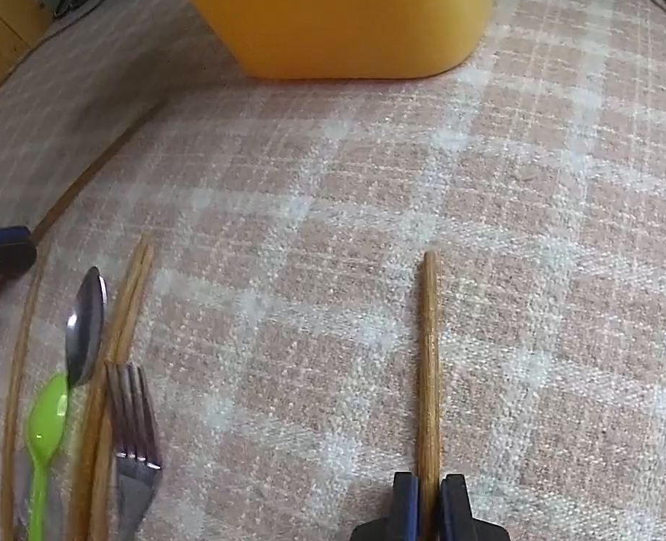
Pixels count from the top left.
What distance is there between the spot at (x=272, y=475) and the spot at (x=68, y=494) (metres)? 0.106
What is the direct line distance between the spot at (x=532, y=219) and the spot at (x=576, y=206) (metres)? 0.017
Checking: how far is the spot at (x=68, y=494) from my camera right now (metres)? 0.155
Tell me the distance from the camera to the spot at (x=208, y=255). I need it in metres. 0.177
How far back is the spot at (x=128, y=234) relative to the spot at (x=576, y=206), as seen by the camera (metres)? 0.064
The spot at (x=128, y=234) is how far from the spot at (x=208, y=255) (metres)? 0.055
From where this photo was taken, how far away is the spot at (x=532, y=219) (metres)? 0.140
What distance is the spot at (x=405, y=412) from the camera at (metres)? 0.128
